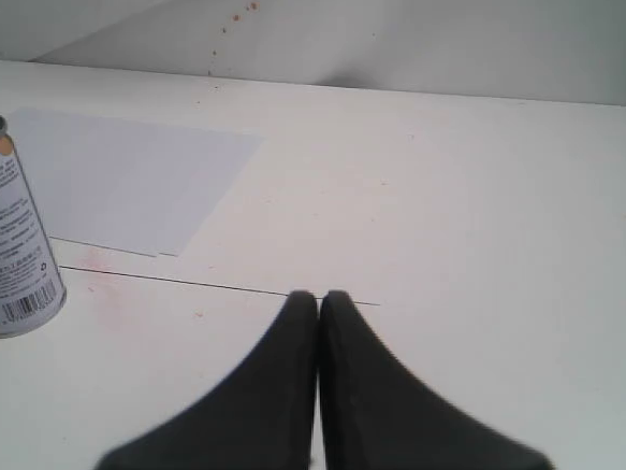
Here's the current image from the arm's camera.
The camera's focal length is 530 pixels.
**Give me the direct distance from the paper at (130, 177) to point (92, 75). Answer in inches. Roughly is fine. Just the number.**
12

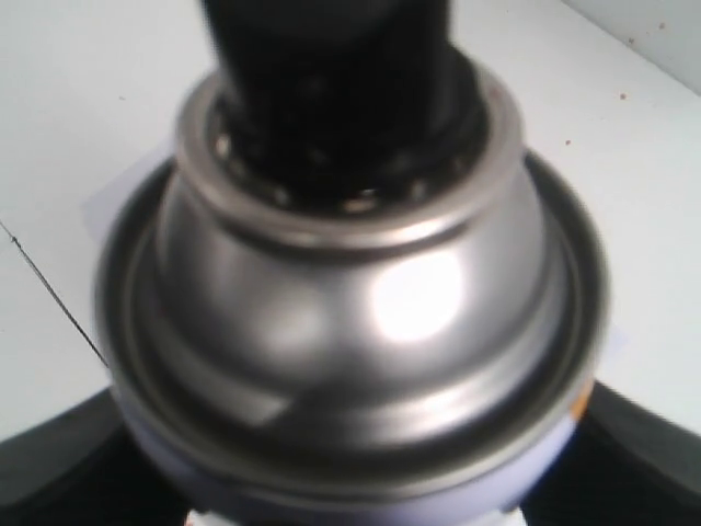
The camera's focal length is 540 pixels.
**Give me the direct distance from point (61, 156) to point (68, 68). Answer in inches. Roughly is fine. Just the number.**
3

